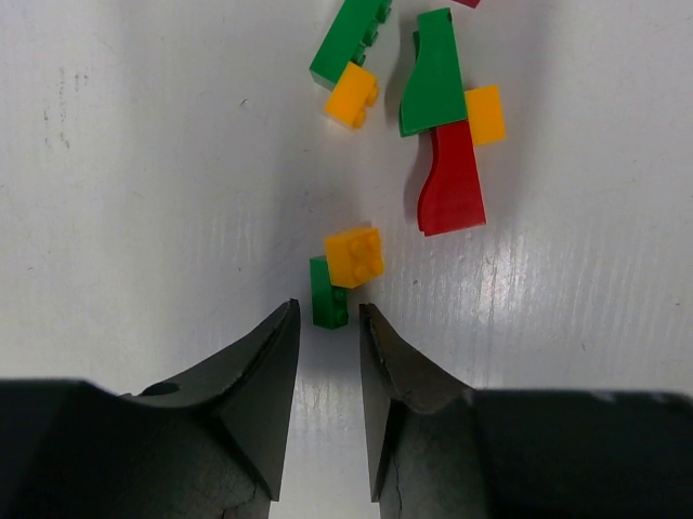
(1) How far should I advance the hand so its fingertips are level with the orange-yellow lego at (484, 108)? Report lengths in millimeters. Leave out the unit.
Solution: 33
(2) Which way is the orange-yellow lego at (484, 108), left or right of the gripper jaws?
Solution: right
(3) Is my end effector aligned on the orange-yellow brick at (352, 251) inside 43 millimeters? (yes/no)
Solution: yes
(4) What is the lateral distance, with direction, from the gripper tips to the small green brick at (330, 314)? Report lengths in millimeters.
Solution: right by 1
